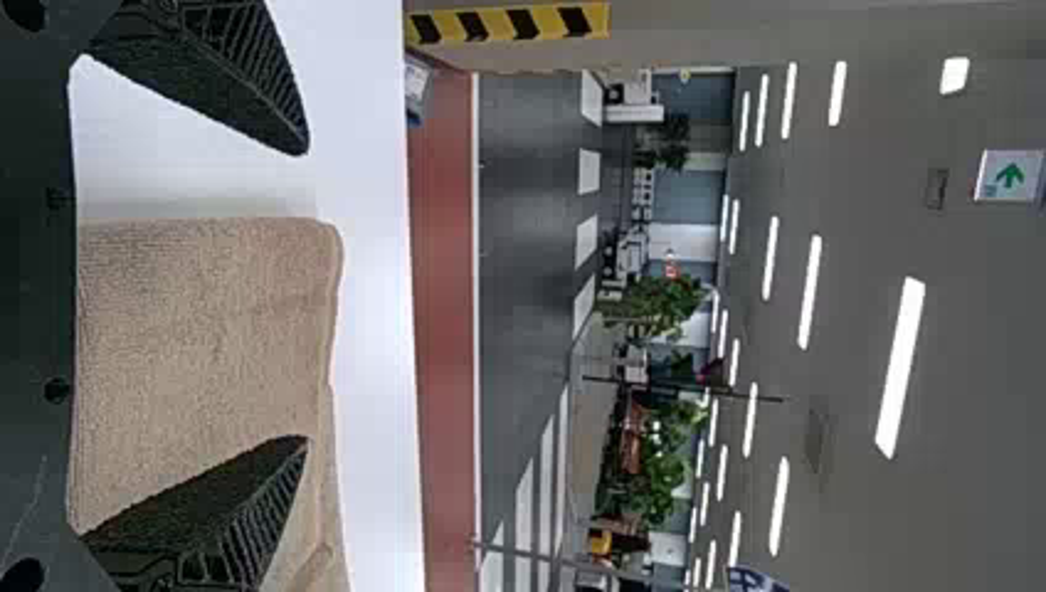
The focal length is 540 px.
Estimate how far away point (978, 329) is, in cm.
281.1
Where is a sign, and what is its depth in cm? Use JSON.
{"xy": [1012, 166], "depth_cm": 235.2}
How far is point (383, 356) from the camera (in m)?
0.473
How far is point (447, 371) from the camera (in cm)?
303.4
